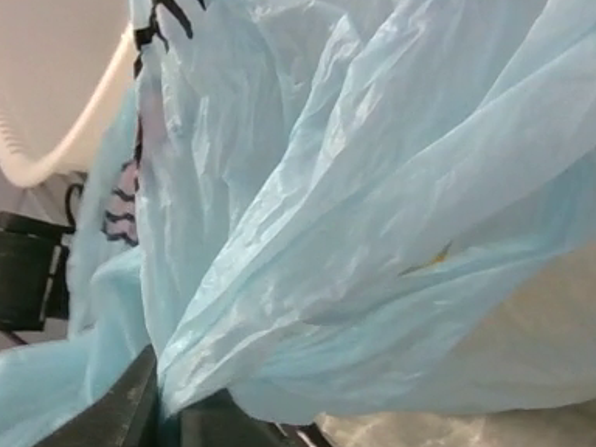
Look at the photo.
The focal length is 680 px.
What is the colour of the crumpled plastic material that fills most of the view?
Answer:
Light blue
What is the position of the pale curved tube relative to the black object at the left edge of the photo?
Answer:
The pale curved tube is above the black object.
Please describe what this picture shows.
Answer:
The picture is a close-up view of a crumpled, thin plastic sheet or bag filling most of the frame, with a black object and a pale curved tube at the left.
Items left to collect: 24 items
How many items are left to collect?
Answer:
There are 24 items left to collect.
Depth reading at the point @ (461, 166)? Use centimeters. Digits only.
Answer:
11.6
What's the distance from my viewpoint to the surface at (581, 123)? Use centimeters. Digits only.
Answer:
11.6
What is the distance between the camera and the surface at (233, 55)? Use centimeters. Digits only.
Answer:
15.7
